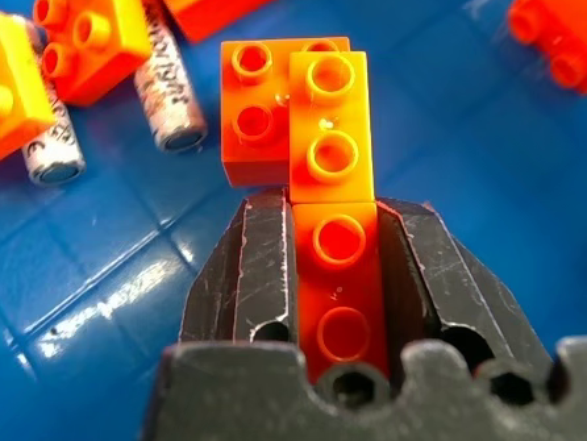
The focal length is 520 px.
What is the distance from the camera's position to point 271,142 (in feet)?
0.376

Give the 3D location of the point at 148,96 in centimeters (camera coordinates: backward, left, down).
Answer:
(-13.5, 3.8, -3.3)

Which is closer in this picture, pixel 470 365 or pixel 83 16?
pixel 470 365

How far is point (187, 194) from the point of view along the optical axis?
0.464 feet

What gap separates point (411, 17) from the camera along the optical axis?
5.62 inches

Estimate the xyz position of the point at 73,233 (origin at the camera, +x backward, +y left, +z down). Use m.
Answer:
(-0.141, 0.060, 0.004)

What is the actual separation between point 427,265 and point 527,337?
0.058ft

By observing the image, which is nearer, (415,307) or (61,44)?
(415,307)

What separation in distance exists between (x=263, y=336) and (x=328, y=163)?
47 millimetres

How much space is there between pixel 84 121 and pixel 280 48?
0.064 meters

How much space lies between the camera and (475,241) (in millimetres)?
131

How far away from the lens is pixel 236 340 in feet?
0.212

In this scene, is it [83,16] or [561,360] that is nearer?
[561,360]

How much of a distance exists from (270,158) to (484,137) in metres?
0.060

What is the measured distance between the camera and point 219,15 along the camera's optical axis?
0.142 meters

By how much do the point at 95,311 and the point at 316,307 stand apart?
0.070 meters

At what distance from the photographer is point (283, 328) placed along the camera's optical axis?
0.067m

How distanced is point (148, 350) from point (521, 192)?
0.341 ft

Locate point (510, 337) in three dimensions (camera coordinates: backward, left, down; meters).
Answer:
(-0.067, -0.028, 0.015)

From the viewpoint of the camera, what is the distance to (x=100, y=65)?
12.9 cm

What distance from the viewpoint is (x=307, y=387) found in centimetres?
5.4
